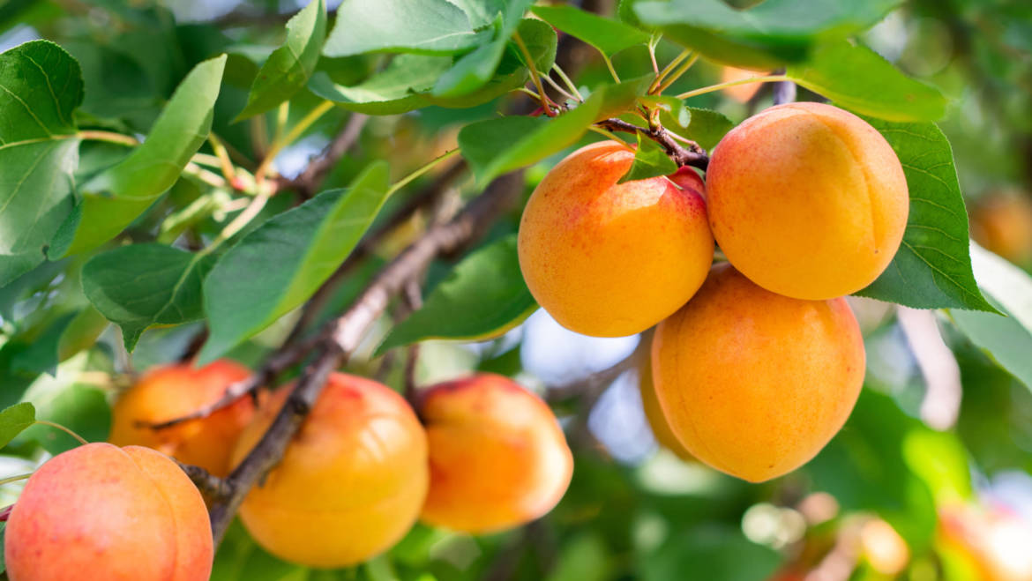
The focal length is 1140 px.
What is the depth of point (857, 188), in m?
0.232
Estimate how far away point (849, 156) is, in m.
0.232
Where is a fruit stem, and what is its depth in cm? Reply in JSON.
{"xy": [733, 85], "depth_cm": 23.9}
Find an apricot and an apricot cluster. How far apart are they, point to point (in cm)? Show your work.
Apricot: pixel (756, 376), depth ~ 25.5 cm
Apricot cluster: pixel (751, 304), depth ~ 25.9 cm
Gap in the image plane ~ 1.6 cm
Depth gap = 25.9 - 25.5 = 0.4 cm
Straight-line distance = sqrt(gap in the image plane**2 + depth gap**2) = sqrt(1.6**2 + 0.4**2) = 1.6 cm
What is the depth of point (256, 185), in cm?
36.9
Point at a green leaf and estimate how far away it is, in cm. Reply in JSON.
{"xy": [145, 167], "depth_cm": 23.5}
